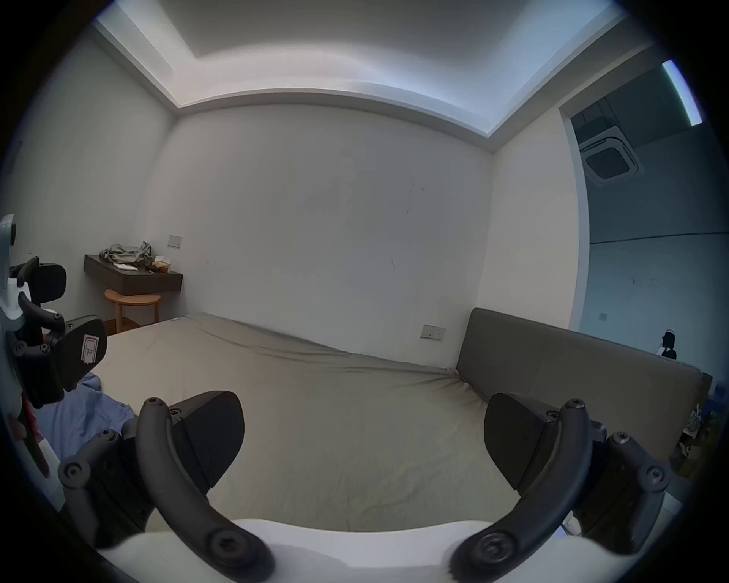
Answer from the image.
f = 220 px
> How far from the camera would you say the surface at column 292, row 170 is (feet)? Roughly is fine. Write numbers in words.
Four feet
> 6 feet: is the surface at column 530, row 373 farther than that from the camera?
Nope
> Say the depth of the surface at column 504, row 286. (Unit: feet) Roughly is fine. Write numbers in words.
Four feet
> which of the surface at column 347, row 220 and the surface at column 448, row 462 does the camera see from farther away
The surface at column 347, row 220
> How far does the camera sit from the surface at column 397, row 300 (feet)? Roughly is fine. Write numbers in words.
Five feet
